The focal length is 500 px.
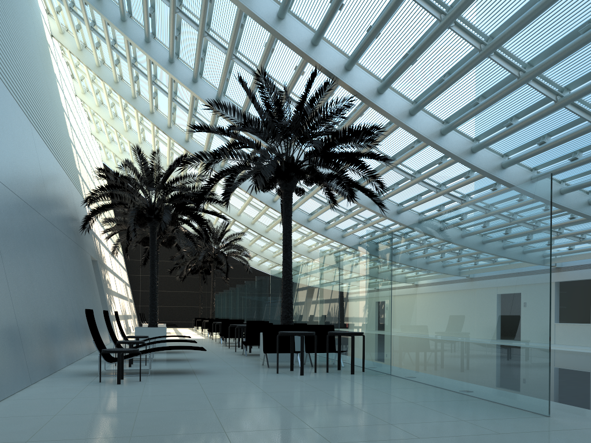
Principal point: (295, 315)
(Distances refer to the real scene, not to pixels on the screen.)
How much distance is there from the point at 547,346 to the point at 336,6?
848cm

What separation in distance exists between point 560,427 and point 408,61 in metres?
8.74

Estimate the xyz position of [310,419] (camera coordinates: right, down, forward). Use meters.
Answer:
(0.15, 1.08, 5.19)

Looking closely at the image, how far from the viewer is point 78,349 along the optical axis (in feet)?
38.8

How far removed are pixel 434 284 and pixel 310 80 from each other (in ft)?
19.9

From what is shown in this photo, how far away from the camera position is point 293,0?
11.4 m

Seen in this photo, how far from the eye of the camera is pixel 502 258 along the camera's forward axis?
20.4 feet

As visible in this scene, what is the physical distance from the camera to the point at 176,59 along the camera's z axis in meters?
16.9

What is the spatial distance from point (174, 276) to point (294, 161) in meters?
31.2

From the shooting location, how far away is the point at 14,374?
6804 millimetres

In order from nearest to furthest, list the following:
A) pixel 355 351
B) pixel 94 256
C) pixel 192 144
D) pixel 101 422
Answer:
pixel 101 422, pixel 355 351, pixel 94 256, pixel 192 144

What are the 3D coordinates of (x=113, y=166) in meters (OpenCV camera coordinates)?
(-14.27, -11.61, 39.42)

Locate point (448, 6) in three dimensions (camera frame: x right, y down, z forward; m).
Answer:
(2.86, -5.78, 9.41)

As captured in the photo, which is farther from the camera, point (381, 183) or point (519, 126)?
point (381, 183)

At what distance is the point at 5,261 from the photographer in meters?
7.52

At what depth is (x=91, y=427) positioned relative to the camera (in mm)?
4740

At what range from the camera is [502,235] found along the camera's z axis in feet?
20.4

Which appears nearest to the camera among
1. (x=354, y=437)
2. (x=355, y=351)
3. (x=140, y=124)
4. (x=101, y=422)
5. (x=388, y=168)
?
(x=354, y=437)

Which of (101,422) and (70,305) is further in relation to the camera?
(70,305)

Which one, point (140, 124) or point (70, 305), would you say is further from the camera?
point (140, 124)

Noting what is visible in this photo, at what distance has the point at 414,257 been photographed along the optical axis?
331 inches

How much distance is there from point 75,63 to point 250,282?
1406 centimetres

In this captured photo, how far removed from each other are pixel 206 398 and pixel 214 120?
15.3 metres
